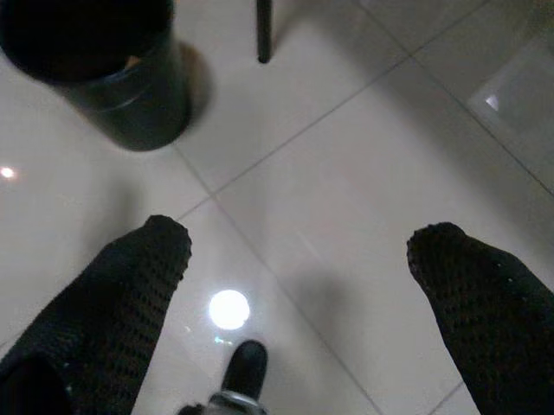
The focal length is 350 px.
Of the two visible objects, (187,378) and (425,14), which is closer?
(187,378)

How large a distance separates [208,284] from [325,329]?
0.225 m

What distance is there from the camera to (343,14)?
0.809 m

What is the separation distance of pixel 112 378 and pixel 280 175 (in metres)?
0.635

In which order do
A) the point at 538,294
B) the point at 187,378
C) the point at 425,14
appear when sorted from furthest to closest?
1. the point at 425,14
2. the point at 187,378
3. the point at 538,294

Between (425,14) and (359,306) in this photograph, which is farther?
(425,14)

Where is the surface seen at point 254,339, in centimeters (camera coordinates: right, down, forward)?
(-3.0, 23.4, 61.5)

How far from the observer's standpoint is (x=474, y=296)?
75 mm

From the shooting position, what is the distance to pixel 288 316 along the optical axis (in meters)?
0.626

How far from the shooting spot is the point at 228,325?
0.622 meters

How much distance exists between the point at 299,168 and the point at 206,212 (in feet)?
0.659

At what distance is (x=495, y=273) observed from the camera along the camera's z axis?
0.071 metres

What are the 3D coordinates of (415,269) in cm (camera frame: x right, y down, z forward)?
(4.0, 1.8, 9.8)

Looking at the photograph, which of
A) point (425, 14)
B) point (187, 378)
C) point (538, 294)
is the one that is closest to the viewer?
point (538, 294)

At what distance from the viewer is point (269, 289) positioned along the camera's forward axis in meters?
0.638

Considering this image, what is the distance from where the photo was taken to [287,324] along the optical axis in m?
0.623

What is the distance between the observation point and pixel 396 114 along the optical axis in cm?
76.9

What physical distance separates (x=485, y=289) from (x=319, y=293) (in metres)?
0.584

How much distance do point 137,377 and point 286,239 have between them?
0.592 meters

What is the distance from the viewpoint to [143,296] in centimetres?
7.4

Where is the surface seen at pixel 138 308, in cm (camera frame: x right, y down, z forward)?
(-2.7, 2.1, 7.2)

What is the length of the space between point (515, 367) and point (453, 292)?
21 millimetres

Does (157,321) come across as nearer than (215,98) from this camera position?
Yes
